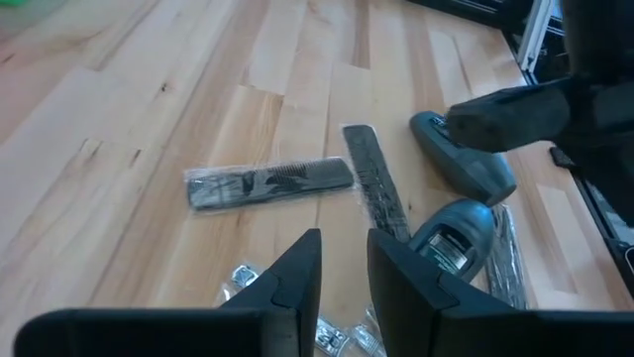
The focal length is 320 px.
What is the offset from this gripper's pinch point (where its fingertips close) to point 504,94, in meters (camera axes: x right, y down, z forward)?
(0.073, -0.058, 0.034)

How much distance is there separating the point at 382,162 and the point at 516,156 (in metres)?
0.16

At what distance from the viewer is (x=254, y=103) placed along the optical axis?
0.29m

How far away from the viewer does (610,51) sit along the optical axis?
0.459 ft

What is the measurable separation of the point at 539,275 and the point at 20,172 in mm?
385

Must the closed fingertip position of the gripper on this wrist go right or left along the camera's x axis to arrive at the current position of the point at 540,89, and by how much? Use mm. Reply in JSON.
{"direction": "right", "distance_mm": 86}

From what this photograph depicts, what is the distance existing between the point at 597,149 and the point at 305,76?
25.0cm

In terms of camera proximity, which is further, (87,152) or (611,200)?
(87,152)

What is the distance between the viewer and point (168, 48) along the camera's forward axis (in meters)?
0.31

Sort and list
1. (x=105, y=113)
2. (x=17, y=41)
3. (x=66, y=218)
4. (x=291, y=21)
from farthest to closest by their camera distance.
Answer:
1. (x=291, y=21)
2. (x=17, y=41)
3. (x=105, y=113)
4. (x=66, y=218)

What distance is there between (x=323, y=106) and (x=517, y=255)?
21.4cm

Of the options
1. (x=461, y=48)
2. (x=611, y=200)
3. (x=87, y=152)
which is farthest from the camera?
(x=461, y=48)

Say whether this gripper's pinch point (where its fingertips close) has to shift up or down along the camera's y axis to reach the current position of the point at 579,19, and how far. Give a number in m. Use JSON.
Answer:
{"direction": "up", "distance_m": 0.094}

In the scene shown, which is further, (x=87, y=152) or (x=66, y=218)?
(x=87, y=152)

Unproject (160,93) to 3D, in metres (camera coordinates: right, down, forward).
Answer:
(-0.135, -0.075, 0.273)

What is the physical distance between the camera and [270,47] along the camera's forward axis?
0.35 meters

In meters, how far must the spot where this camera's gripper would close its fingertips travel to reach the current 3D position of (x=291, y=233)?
0.12

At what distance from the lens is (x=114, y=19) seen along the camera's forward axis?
0.31 metres

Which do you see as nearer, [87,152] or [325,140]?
[87,152]

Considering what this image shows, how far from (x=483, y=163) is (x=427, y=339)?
231 mm

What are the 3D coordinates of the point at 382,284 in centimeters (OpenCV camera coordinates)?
(1.7, 2.7, 8.5)

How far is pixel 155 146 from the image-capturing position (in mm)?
241

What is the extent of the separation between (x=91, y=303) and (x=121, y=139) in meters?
0.12

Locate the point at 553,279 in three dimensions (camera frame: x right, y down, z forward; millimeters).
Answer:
(191, 79, 258)

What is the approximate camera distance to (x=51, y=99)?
0.24 m

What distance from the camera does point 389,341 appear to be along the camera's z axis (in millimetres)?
82

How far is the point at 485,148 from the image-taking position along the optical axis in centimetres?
14.2
